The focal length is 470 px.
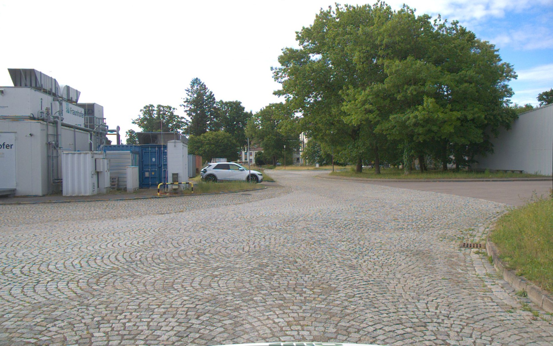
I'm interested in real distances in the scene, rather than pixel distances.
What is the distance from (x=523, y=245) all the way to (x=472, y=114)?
30.2m

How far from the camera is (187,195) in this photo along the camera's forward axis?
24.1 metres

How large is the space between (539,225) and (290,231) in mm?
5115

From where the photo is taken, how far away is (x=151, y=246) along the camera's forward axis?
882 centimetres

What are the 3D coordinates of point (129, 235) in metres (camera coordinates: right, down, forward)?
(-3.30, 1.36, 10.11)

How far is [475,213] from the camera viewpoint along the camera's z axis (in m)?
14.4

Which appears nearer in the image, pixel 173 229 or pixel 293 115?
pixel 173 229

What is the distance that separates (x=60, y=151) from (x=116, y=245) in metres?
18.1

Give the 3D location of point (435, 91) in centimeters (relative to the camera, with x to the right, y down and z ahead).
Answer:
(1352, -657, 4082)

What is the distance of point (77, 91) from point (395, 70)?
2244 cm

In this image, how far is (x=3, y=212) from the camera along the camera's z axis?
1722cm

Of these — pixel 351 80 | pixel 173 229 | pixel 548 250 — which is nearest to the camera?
pixel 548 250

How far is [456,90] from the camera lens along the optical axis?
1387 inches

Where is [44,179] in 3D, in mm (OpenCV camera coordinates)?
(-11471, 440, 22526)

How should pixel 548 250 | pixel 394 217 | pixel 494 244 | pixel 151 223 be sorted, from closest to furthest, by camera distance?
pixel 548 250 → pixel 494 244 → pixel 151 223 → pixel 394 217

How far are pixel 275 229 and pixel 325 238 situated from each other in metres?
1.52

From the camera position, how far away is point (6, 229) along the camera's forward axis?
1253 centimetres

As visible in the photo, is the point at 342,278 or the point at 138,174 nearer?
the point at 342,278

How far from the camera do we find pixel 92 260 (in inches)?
293

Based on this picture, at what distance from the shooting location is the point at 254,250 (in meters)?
8.57

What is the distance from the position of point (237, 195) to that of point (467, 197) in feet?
38.3

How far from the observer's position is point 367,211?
15097 millimetres
